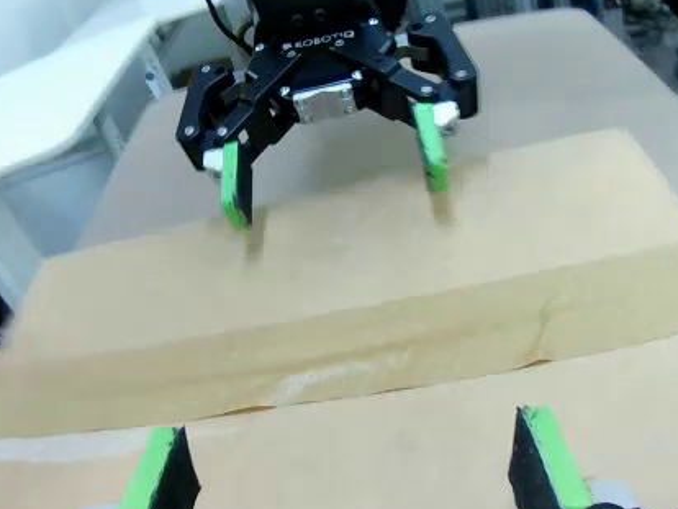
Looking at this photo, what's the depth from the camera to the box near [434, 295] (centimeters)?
Around 23.9 cm
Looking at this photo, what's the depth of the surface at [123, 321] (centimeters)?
Around 27.1 cm
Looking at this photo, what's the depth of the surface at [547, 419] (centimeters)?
Around 12.3 cm
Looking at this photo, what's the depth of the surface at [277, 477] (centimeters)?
Around 19.3 cm
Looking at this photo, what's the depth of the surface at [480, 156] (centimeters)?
Around 30.1 cm
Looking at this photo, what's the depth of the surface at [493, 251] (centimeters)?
Around 24.9 cm
